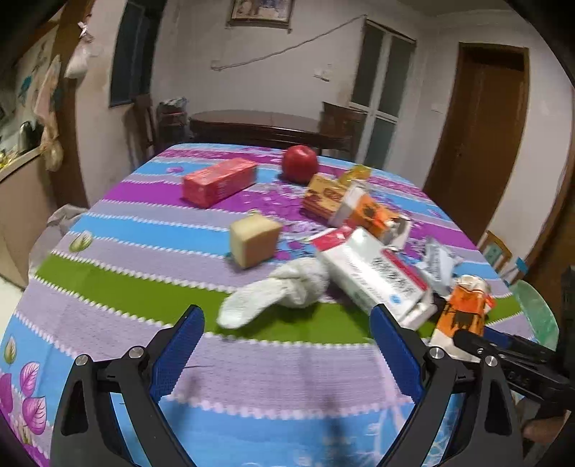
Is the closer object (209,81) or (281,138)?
(281,138)

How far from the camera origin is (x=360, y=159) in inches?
93.83

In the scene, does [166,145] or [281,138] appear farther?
[166,145]

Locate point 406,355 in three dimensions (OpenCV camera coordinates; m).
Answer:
(0.047, 0.043, 0.069)

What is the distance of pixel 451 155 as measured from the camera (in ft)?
5.258

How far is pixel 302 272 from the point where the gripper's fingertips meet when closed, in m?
0.061

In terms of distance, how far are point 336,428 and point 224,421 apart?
0.264 ft

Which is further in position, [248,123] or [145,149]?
[145,149]

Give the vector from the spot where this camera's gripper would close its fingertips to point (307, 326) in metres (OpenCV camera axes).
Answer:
(0.018, 0.038, 0.056)

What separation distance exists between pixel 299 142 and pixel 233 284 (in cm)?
107.9

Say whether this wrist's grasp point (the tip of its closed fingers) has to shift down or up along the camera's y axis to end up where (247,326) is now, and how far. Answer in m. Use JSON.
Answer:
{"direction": "down", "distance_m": 0.035}

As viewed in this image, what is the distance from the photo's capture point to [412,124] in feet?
6.589

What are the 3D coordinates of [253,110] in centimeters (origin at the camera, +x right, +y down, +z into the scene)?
(-31.8, -127.8, 181.5)

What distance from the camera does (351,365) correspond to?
158 millimetres

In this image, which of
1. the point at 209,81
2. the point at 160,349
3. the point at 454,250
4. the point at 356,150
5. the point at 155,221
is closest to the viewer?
the point at 160,349

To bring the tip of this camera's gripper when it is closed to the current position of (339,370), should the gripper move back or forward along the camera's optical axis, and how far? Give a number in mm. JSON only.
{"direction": "forward", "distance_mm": 23}

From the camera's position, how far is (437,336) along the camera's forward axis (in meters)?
0.181

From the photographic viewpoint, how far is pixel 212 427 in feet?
0.352

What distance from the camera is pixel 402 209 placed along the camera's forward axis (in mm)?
447

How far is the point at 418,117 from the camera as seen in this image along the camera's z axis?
1.873 m

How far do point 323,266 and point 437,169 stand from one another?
222.9 centimetres

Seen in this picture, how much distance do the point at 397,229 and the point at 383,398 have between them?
240mm

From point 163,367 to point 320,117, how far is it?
94.36 inches

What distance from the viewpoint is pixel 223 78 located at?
66.14 inches

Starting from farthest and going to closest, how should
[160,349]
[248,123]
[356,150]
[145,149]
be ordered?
1. [356,150]
2. [145,149]
3. [248,123]
4. [160,349]

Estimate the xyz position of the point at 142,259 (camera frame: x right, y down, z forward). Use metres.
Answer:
(-0.166, 0.017, 0.216)

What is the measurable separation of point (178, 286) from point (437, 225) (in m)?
0.514
